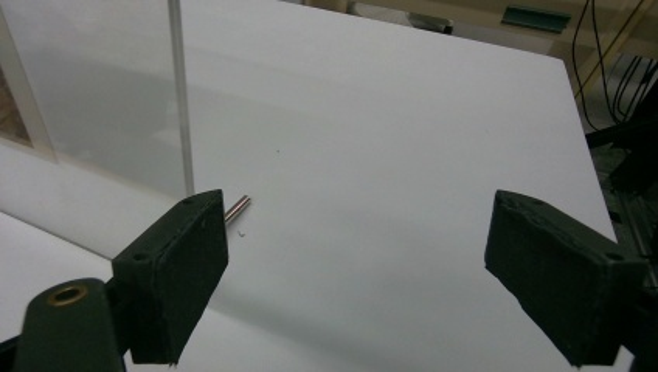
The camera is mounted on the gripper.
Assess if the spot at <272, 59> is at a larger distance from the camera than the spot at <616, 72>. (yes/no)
no

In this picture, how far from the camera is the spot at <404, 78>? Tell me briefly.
34.6 centimetres or so.

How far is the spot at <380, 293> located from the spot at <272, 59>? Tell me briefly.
About 27.5 centimetres, straight-line.

